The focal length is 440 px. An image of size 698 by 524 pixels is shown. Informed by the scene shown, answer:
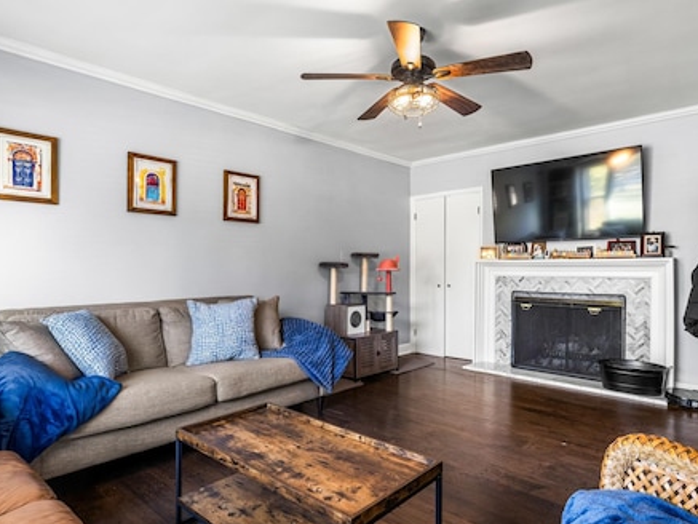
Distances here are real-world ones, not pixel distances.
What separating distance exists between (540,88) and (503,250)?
6.16 ft

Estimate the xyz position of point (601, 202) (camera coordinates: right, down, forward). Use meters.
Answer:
(2.42, -0.57, 4.19)

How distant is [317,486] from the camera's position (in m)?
1.44

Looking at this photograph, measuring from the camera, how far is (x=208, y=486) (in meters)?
2.15

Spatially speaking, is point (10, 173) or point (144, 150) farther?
point (144, 150)

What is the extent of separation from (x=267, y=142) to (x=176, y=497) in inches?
126

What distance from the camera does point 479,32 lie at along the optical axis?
2651 millimetres

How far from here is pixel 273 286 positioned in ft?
14.2

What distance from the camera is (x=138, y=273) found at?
3.45m

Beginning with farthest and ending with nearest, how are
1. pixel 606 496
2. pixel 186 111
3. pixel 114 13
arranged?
pixel 186 111 → pixel 114 13 → pixel 606 496

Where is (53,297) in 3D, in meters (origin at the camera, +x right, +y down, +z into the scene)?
(-1.99, 0.25, 3.03)

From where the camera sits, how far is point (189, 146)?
12.4ft

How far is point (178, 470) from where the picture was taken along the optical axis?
6.40 ft

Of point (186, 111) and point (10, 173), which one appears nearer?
point (10, 173)

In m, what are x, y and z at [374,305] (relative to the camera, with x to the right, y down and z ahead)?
(0.32, 0.54, 5.35)

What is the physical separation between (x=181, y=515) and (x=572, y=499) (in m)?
1.63

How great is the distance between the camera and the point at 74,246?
3.15m

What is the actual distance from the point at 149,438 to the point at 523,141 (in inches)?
176

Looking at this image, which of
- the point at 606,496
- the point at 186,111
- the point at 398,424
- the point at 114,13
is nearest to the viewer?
the point at 606,496

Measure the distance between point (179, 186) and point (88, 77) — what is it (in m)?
0.94

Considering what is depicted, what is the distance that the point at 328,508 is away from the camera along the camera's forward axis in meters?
1.31

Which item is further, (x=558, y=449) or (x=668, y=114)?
(x=668, y=114)

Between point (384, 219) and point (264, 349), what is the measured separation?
2555 millimetres
